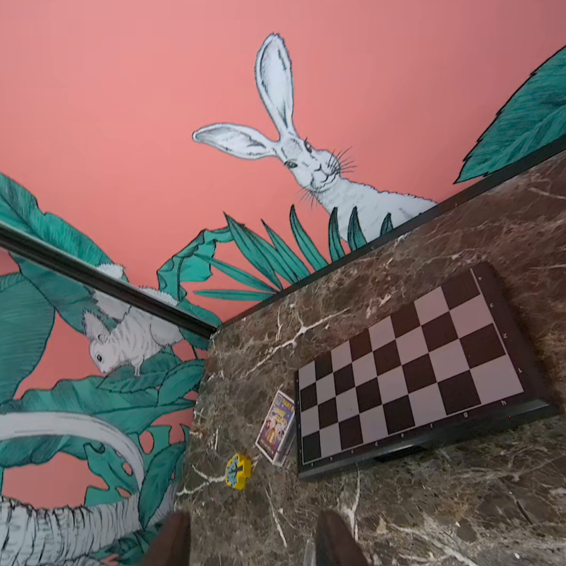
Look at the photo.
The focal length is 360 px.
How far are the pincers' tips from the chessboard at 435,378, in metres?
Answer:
~0.316 metres.
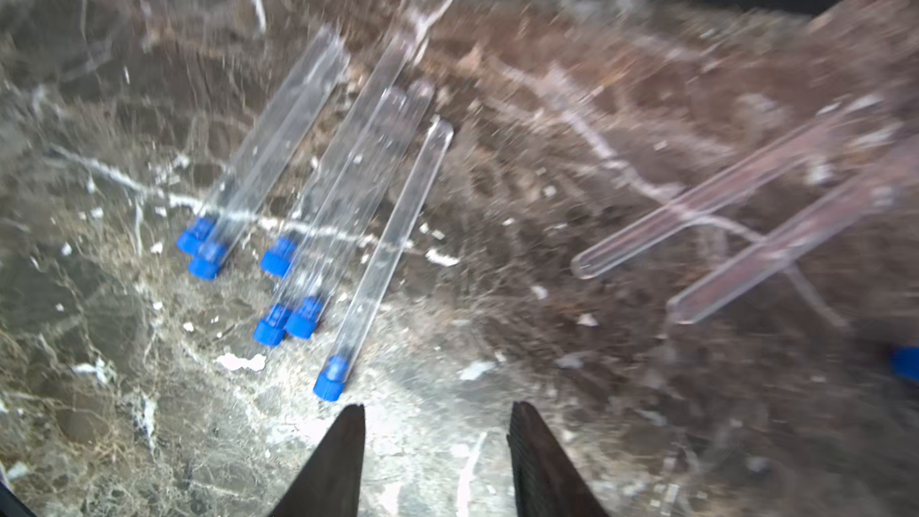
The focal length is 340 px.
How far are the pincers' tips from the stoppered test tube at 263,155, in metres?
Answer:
~0.195 metres.
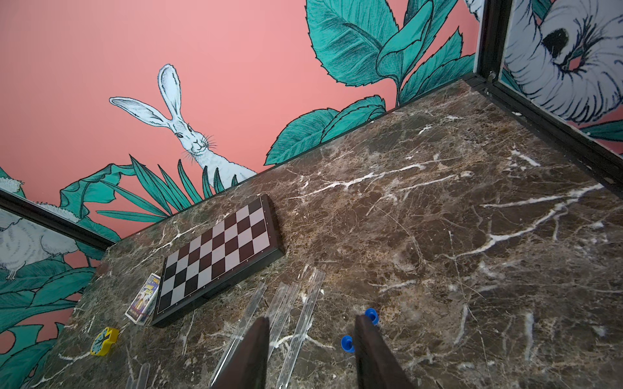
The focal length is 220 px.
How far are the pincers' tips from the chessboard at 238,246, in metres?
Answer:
~0.355 metres.
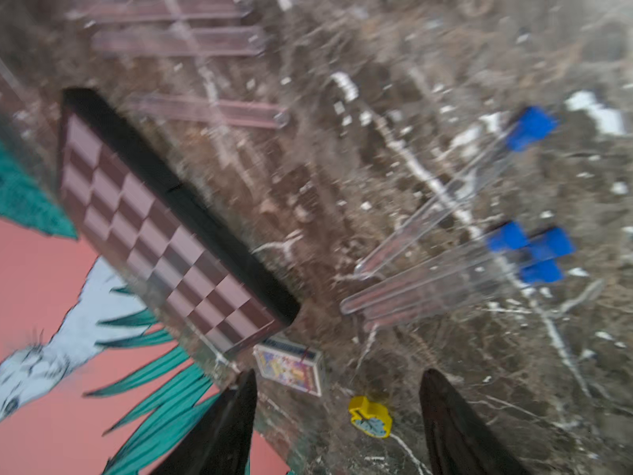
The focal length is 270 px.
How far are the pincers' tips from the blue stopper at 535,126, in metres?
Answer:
~0.151 metres.
